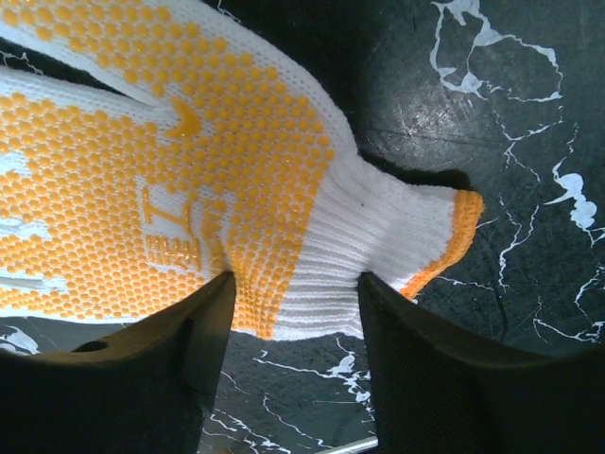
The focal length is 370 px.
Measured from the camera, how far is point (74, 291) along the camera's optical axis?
142 mm

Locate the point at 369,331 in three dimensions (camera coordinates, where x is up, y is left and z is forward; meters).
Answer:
(-0.034, -0.023, 0.127)

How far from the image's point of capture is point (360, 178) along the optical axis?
0.382 feet

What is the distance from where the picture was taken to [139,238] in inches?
5.11

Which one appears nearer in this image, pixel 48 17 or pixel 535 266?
pixel 48 17

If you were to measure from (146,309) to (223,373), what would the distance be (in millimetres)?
69

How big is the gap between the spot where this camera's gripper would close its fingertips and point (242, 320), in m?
0.030

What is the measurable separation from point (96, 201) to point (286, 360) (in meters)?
0.121

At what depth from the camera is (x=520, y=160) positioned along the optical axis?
12.0 centimetres

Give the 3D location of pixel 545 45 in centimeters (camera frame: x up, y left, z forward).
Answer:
(5.0, -6.5, 9.9)

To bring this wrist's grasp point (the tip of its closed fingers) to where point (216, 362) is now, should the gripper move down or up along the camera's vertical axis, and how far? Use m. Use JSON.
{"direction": "down", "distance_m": 0.022}

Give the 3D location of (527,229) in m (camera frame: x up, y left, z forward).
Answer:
(0.001, -0.084, 0.138)

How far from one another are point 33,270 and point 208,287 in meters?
0.069

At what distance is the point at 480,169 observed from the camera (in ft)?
0.401

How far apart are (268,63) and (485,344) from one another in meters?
0.083

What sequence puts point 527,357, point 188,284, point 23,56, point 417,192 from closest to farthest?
1. point 527,357
2. point 23,56
3. point 417,192
4. point 188,284

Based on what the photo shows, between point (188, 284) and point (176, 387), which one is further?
point (188, 284)

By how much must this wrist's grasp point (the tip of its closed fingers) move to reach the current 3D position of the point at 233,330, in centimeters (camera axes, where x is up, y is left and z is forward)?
(-2.4, 2.8, 1.2)

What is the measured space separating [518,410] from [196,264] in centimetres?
11.4

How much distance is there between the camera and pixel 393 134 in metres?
0.114

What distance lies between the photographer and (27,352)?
18.7 cm

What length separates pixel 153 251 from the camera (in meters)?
0.133

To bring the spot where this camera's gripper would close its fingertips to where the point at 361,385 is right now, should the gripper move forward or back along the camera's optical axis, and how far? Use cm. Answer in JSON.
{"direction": "forward", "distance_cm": 5.9}

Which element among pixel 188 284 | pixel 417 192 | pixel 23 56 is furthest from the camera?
pixel 188 284

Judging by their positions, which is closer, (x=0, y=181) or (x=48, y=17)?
(x=48, y=17)

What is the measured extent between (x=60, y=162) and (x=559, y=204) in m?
0.167

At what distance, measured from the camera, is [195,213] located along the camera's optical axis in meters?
0.123
